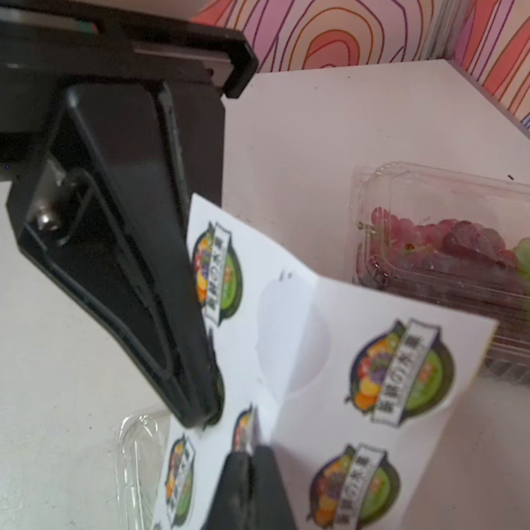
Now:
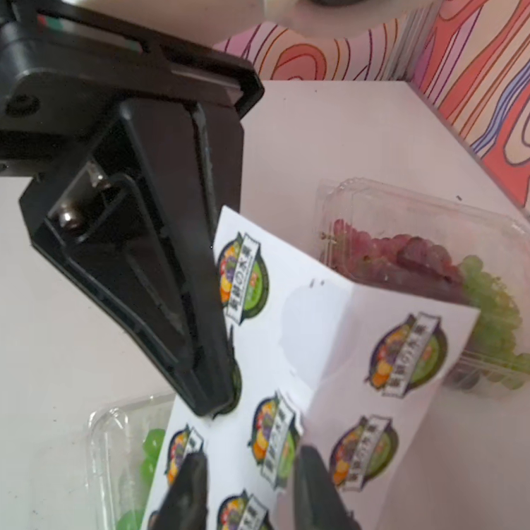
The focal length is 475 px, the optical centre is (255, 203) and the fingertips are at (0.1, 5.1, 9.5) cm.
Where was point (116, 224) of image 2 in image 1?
[97, 223]
